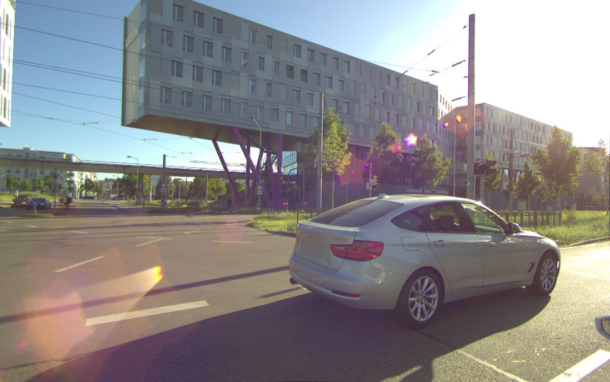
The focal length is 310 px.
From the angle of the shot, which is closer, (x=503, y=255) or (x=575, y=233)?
(x=503, y=255)

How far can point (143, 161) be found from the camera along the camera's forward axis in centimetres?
5962

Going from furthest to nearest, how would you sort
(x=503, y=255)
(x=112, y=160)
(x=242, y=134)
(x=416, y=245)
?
(x=112, y=160) > (x=242, y=134) > (x=503, y=255) > (x=416, y=245)

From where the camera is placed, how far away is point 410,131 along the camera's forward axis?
68.8m

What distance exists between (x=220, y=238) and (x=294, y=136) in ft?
150

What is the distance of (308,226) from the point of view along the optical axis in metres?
3.08

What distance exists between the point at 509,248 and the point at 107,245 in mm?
9286

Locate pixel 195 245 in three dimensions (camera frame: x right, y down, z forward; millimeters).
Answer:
(-3139, 1411, 8791)

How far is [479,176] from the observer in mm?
10726

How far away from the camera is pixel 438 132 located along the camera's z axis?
249ft

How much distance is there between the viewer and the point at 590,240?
1190cm

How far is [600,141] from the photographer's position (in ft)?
93.2

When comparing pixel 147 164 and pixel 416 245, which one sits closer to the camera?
pixel 416 245

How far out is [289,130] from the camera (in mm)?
52262

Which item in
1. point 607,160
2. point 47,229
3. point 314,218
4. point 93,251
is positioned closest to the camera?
point 314,218

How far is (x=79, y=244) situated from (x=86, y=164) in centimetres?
5678

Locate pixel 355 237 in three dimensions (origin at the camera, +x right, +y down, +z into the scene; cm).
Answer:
(52, 45, 333)

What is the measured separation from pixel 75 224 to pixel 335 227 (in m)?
15.2

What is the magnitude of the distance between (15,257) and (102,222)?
8.88 metres

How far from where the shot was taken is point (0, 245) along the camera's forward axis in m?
8.04

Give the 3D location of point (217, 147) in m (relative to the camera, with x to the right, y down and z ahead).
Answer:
(-16.71, -8.23, 58.26)

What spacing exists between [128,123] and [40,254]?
155 ft

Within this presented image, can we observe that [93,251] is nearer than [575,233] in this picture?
Yes
